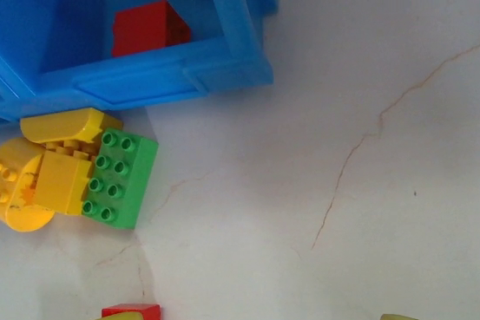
If you measured the green lego near [116, 186] with a tape, what would you get along its longest side, in cm? Round it. Answer in a sentence.
Answer:
The longest measurement of the green lego near [116, 186] is around 6 centimetres.
Planning a pinch grasp on the green lego near [116, 186]: how wide is it, in cm? Round it. Answer in a sentence.
Answer:
The green lego near [116, 186] measures 4 centimetres across.
distance from the green lego near [116, 186] to the red lego near [149, 26], in cm? Round it. Reply in plain English.
Answer:
Straight-line distance, the green lego near [116, 186] to the red lego near [149, 26]: 10 centimetres.
